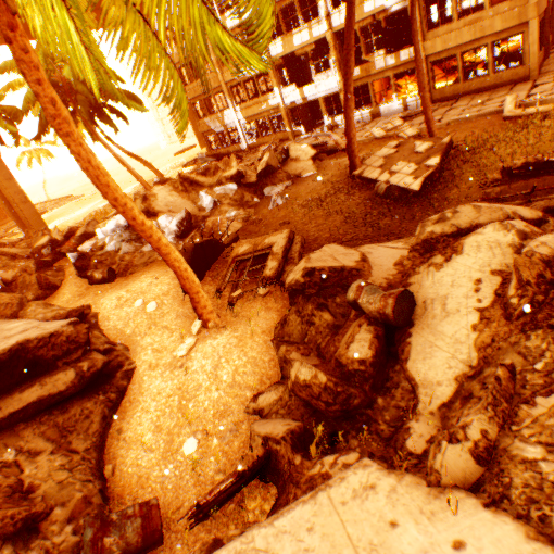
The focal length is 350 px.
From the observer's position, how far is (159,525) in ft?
14.2

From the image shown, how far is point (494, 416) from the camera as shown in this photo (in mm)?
3420

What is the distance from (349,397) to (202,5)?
470 cm

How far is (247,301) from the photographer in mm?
8365

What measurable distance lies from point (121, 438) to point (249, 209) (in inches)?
390

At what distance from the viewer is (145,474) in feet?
17.7

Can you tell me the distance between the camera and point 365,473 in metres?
3.67

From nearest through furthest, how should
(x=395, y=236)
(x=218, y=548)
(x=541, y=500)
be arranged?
(x=541, y=500)
(x=218, y=548)
(x=395, y=236)

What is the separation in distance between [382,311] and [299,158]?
43.3 feet

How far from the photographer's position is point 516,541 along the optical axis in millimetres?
2700

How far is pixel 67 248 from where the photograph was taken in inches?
551

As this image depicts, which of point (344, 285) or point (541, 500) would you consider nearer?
point (541, 500)

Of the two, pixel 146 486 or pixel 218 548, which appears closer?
pixel 218 548

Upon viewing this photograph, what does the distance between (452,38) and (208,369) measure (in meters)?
21.4

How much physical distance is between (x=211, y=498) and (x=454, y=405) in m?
3.12

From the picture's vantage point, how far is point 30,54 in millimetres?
3589

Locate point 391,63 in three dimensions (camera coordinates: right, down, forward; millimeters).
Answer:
(6759, -12701, 20667)

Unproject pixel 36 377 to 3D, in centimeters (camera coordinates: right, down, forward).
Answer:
(-439, 183, 614)

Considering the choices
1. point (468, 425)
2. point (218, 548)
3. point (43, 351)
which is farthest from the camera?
point (43, 351)

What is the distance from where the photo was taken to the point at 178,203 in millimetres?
14575

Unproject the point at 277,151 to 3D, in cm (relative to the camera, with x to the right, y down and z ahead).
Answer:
(-1, -599, 1639)

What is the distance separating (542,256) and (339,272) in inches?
118

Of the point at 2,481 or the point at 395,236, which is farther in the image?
the point at 395,236
